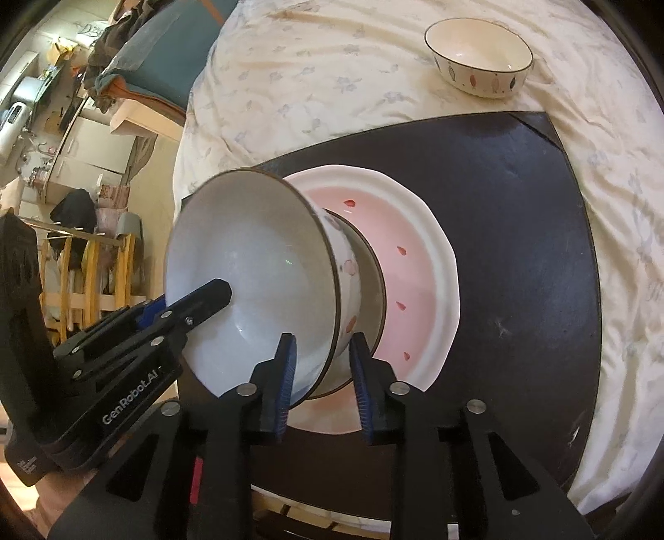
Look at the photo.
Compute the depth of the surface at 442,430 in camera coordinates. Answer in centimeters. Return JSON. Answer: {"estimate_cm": 6.1}
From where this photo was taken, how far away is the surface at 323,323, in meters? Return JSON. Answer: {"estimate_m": 0.132}
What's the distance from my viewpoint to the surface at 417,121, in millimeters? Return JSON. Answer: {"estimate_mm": 203}
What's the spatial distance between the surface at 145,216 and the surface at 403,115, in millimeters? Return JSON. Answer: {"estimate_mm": 1772}
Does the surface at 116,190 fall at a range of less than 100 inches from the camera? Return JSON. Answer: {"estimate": true}
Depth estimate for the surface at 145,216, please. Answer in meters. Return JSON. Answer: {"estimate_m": 1.407}
